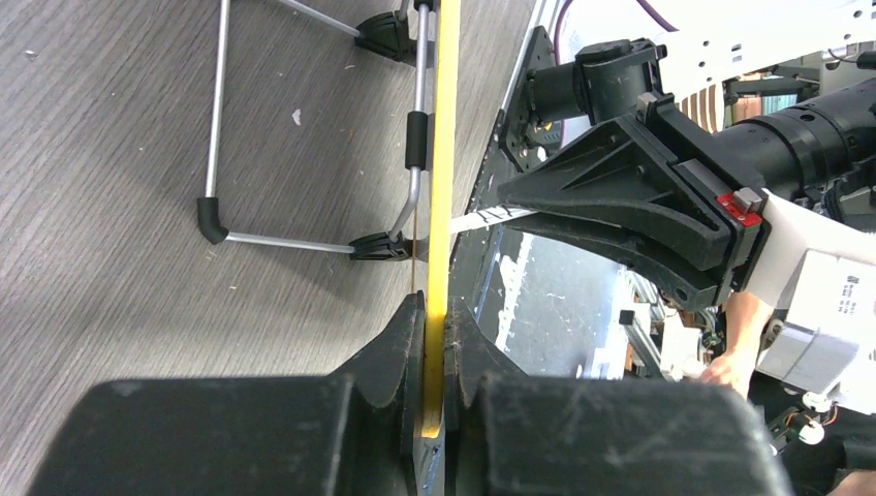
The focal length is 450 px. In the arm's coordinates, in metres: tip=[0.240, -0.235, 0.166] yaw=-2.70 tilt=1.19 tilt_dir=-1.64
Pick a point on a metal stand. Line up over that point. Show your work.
Metal stand: at (378, 35)
Going straight down, the gripper lands at: (216, 294)
Error right in the picture ≈ 0.100 m
Error up in the picture ≈ 0.185 m
Picture right, in the arm's axes = (cos(yaw), sin(yaw)) = (cos(-2.70), sin(-2.70)) = (-0.904, -0.427)
Picture up, in the arm's axes = (-sin(yaw), cos(yaw)) = (0.427, -0.904)
Move = error right × picture right + error up × picture up = 0.100 × (-0.904, -0.427) + 0.185 × (0.427, -0.904) = (-0.011, -0.210) m
New position = tip + move = (0.240, -0.235) + (-0.011, -0.210) = (0.229, -0.445) m
Distance to move = √((-0.011)² + (-0.210)²) = 0.210 m
Lined up already (within 0.02 m)? 0.210 ≥ 0.02, so no
